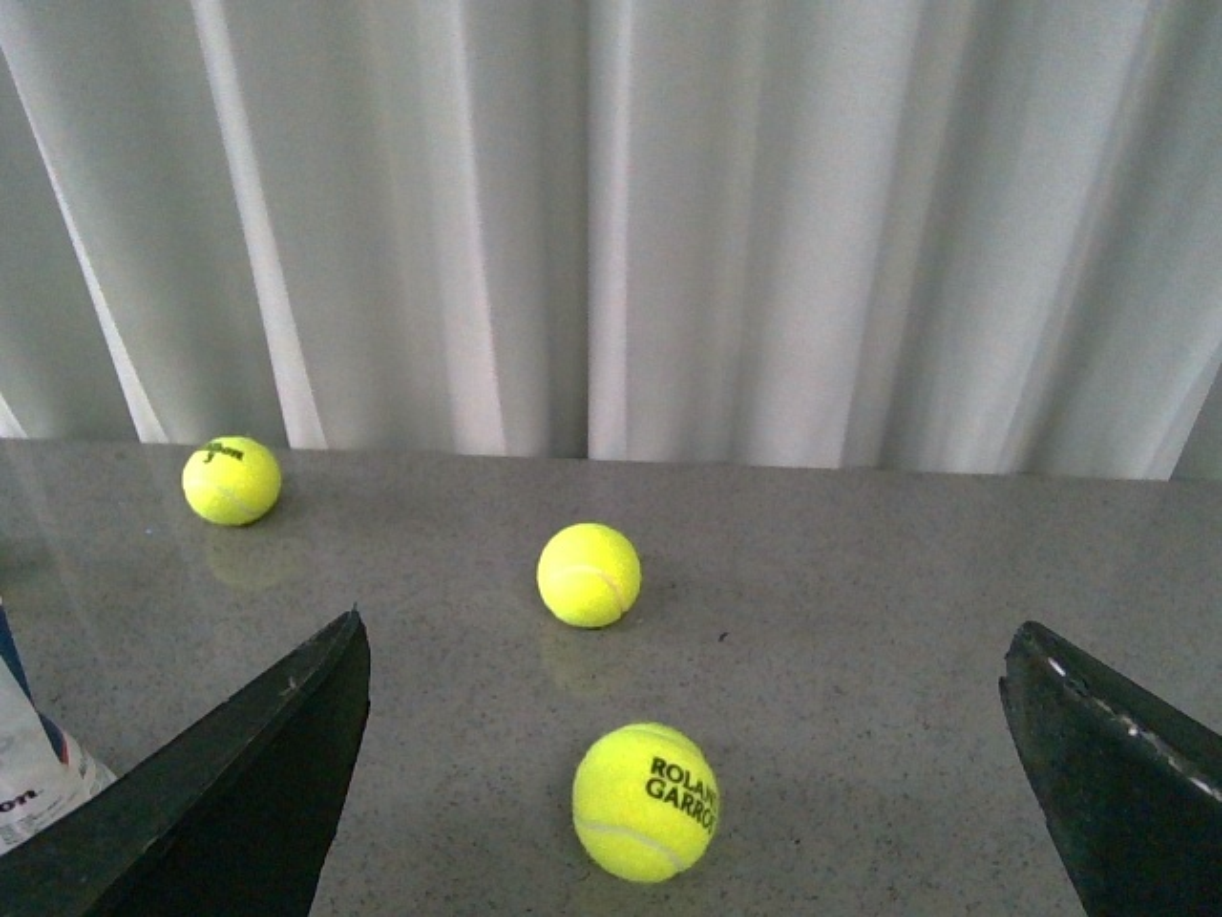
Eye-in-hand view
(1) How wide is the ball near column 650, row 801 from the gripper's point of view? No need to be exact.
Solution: I'd estimate 7 centimeters.
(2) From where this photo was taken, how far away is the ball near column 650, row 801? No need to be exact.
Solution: I'd estimate 33 centimeters.
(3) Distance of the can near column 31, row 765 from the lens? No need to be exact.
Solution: That's 30 centimeters.
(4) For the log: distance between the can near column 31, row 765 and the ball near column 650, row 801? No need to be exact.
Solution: ~25 centimeters
